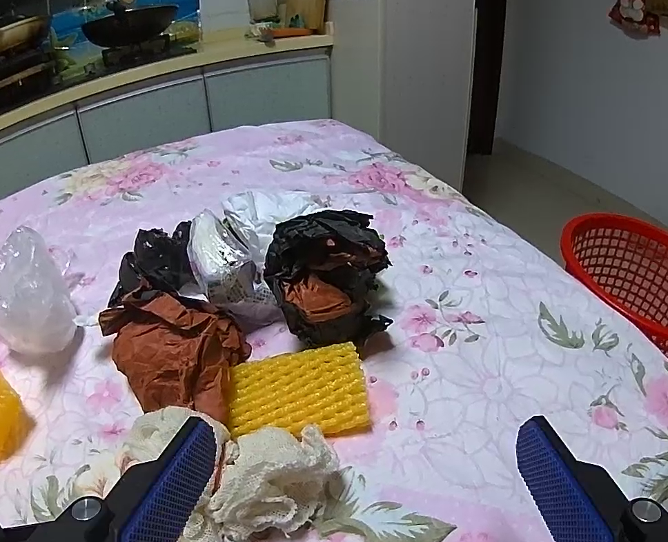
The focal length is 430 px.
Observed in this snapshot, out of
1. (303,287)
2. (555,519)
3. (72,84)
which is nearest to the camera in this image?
(555,519)

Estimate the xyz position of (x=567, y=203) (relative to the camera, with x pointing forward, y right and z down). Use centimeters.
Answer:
(191.5, 117.3, -36.6)

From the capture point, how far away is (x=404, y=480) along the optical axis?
170mm

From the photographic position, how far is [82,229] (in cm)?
39.0

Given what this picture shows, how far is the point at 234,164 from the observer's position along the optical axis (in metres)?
0.487

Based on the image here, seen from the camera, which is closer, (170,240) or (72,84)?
(170,240)

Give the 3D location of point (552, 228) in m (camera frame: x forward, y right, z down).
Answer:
(1.703, 0.957, -0.205)

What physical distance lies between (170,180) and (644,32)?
6.813ft

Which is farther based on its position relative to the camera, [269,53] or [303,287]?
[269,53]

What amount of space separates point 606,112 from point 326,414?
2.229 meters

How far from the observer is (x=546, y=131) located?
212.5cm

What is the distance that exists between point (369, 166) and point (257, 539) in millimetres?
393

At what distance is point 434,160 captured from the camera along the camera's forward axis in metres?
1.223

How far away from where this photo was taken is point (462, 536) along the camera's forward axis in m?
0.146

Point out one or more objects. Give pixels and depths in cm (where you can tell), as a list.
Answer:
- pink floral quilt (433, 350): 23.5 cm
- yellow foam mesh sleeve (298, 392)
- clear plastic bag (29, 295)
- silver foil wad (226, 267): 23.1 cm
- crumpled cream lace-like wad (270, 485)
- crumpled brown paper (177, 350): 19.7 cm

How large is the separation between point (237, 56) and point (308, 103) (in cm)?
27.8

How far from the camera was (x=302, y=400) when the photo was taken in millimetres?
195

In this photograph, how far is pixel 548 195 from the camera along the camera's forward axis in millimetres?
1985
